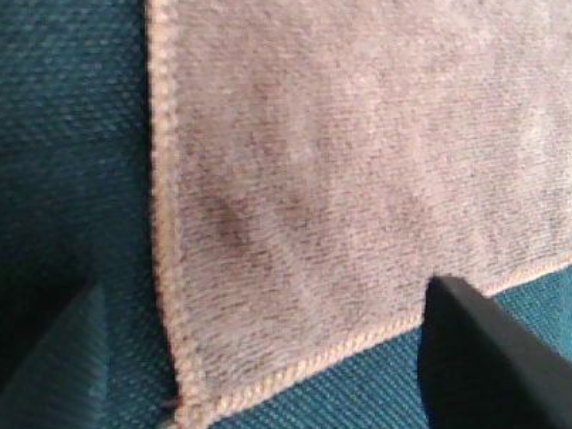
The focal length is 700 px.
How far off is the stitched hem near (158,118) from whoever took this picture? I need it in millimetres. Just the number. 124
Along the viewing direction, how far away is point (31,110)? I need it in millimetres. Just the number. 110
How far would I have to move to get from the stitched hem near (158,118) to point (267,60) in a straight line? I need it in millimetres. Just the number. 27
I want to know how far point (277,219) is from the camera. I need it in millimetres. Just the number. 148
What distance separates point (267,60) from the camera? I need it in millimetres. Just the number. 138
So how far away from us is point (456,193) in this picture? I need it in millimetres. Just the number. 188
